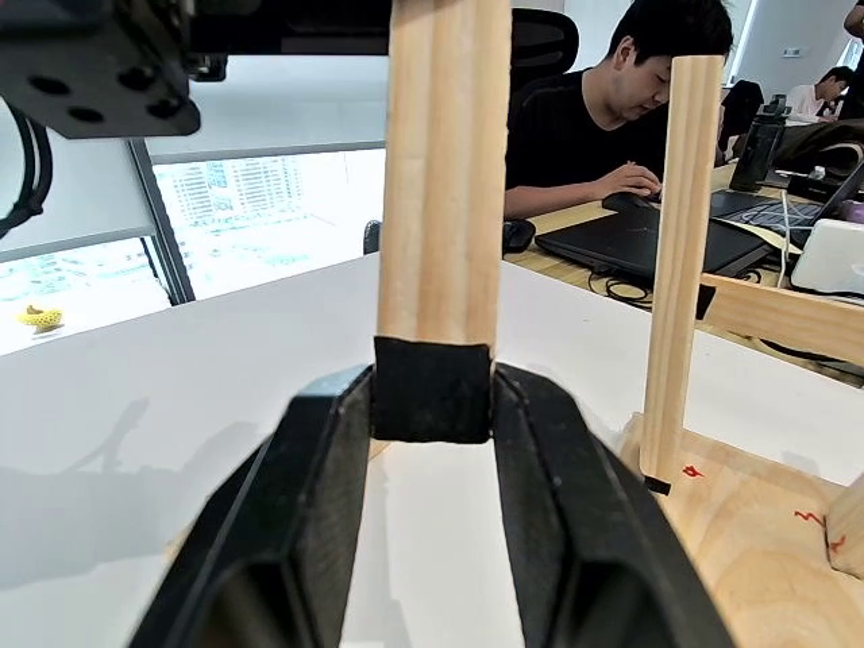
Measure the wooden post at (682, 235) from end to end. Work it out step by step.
Real span ≈ 21.3 cm
Edge pixels: (661, 488), (698, 57)
Span in the image = √((698 − 661)² + (488 − 57)²) = 433 px
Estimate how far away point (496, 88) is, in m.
0.096
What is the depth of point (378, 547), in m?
0.231
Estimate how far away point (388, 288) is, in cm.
10.1
